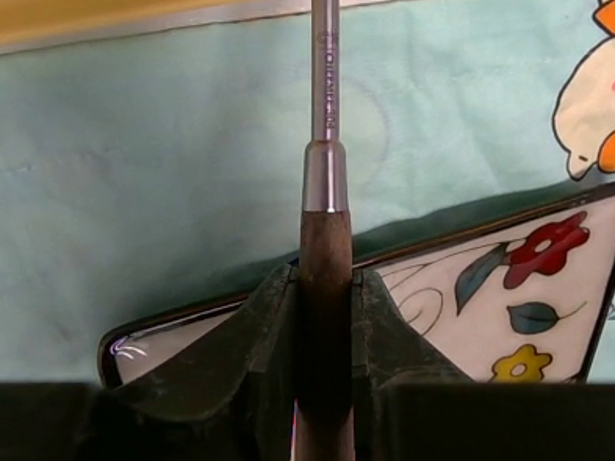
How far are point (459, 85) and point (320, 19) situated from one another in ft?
0.27

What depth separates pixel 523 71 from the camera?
203 millimetres

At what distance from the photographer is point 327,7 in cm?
12.9

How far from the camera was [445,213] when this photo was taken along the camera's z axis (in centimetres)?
22.9

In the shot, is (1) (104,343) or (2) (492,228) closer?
(1) (104,343)

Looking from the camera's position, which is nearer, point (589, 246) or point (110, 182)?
point (110, 182)

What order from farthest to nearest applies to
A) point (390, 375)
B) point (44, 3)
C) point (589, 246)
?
point (589, 246), point (44, 3), point (390, 375)

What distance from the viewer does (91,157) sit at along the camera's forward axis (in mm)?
170

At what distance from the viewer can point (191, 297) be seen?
0.685ft

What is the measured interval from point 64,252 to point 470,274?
5.77 inches

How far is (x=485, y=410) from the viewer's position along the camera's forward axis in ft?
0.11

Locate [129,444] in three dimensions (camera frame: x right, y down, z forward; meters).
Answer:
(-0.013, 0.016, 0.046)

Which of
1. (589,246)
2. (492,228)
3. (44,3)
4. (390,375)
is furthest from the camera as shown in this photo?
(589,246)

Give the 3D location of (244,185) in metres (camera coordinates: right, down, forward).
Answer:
(-0.019, -0.014, 0.192)

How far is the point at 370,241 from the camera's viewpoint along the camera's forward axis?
224 millimetres

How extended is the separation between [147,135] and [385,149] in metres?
0.08

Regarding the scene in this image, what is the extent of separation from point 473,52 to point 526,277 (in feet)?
0.36

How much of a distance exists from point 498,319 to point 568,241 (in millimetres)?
47

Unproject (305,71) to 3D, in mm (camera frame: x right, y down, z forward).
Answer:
(0, -46, 177)

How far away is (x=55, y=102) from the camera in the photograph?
159 mm

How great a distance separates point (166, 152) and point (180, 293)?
52mm

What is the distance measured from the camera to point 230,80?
0.17 meters

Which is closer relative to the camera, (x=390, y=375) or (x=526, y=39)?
(x=390, y=375)
